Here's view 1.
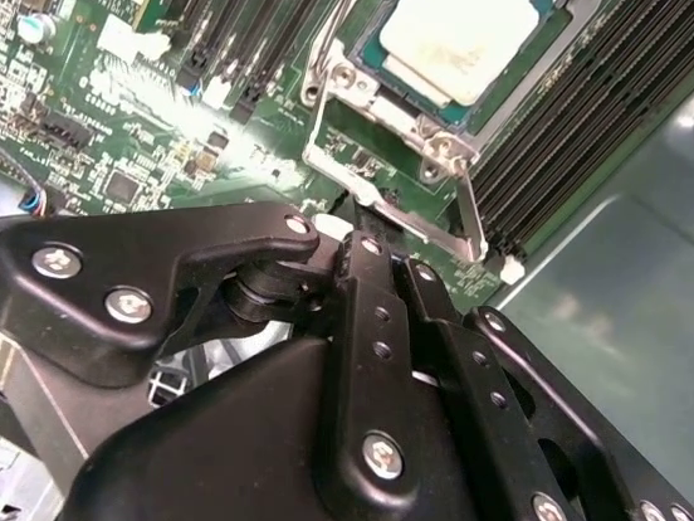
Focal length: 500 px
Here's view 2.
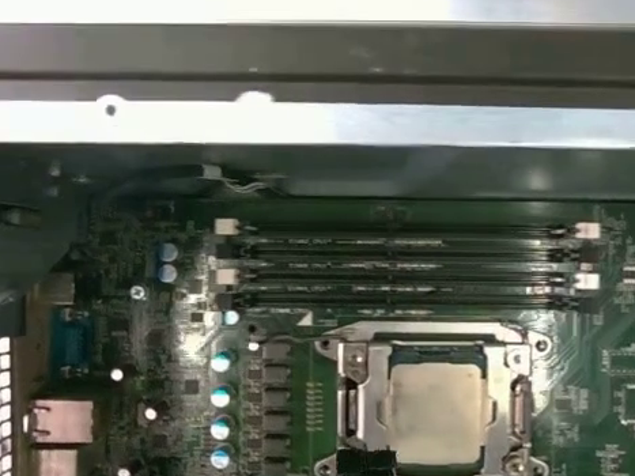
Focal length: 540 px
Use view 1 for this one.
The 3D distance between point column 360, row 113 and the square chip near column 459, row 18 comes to 5 cm.
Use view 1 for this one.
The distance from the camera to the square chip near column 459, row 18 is 16 cm.
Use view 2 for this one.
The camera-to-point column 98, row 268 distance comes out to 24 cm.
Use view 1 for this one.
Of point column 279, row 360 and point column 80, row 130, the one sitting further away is point column 80, row 130.
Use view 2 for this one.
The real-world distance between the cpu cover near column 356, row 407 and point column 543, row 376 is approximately 8 cm.
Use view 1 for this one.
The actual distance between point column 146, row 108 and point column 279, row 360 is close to 14 cm.
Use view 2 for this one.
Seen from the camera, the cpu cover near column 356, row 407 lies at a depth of 23 cm.
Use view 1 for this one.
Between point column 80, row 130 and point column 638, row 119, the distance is 21 cm.
